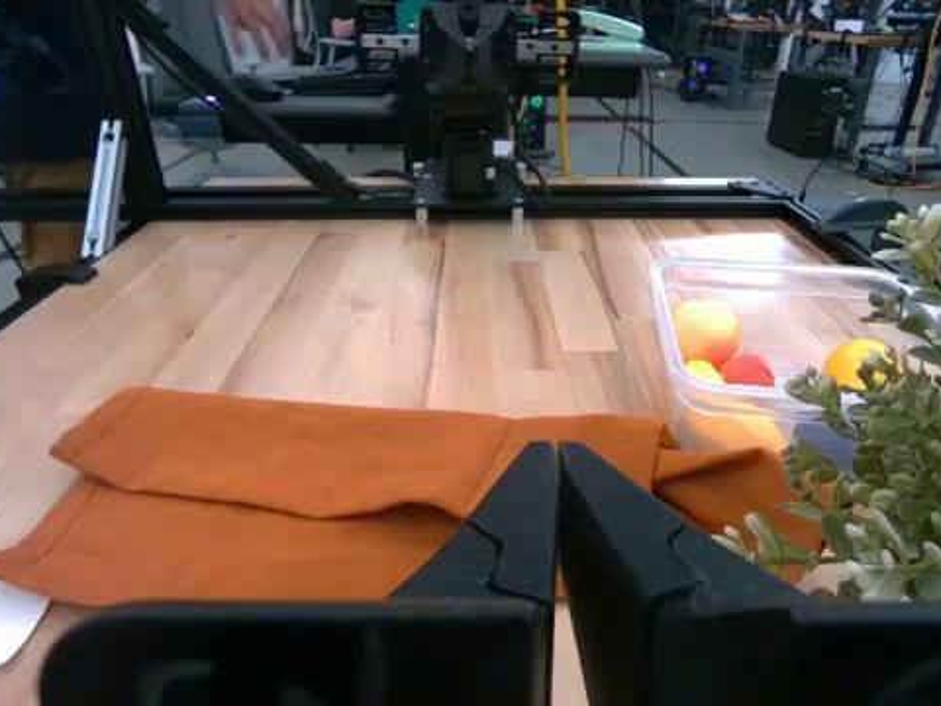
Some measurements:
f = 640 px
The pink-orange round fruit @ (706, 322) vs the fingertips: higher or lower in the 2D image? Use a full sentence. The pink-orange round fruit @ (706, 322) is higher in the 2D image.
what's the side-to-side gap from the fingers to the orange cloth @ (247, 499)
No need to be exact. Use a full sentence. Centering the tool tip on the orange cloth calls for a sideways translation of 0.14 meters left.
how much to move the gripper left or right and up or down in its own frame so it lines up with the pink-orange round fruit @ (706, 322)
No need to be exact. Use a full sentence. The in-plane displacement from the gripper axis to the pink-orange round fruit @ (706, 322) amounts to 0.12 meters right and 0.06 meters down.
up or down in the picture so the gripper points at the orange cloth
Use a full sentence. To line up on the orange cloth, the camera view shows the gripper should go down.
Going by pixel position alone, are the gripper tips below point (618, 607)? No.
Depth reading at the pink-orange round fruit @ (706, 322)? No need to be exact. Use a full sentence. The distance between the lens and the pink-orange round fruit @ (706, 322) is 0.40 meters.
